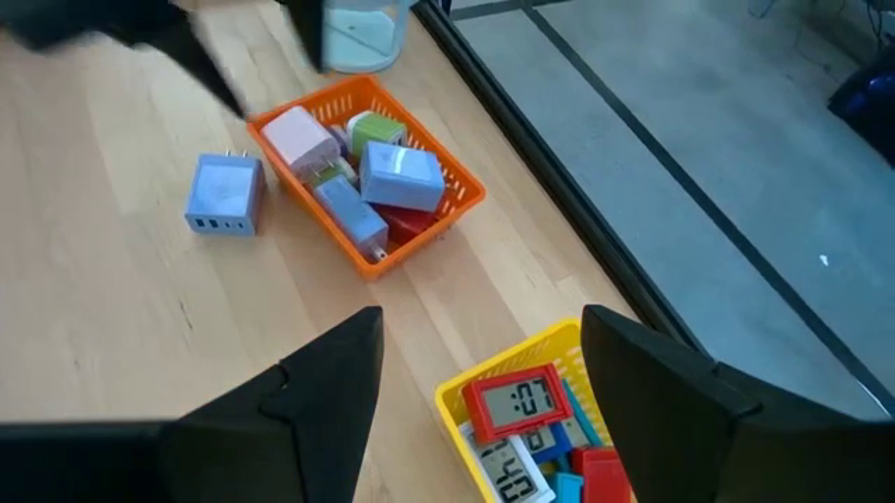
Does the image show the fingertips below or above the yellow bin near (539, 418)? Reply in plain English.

In the image, the fingertips are above the yellow bin near (539, 418).

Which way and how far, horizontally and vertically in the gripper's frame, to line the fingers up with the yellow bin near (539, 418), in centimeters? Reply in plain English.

You'd move 4.6 centimetres to the right and 13.6 centimetres down.

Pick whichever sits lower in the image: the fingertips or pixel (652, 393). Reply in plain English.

Pixel (652, 393) is lower in the image.

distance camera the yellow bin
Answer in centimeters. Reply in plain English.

27.2 centimetres or so.

